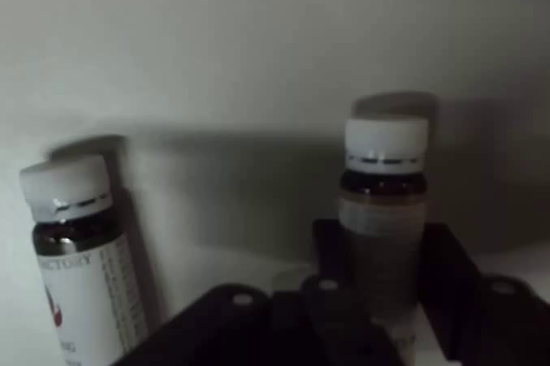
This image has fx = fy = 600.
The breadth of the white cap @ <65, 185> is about 0.8 inches.
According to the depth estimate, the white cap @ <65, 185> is 6.0 inches from the camera.
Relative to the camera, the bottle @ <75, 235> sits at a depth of 6.1 inches.
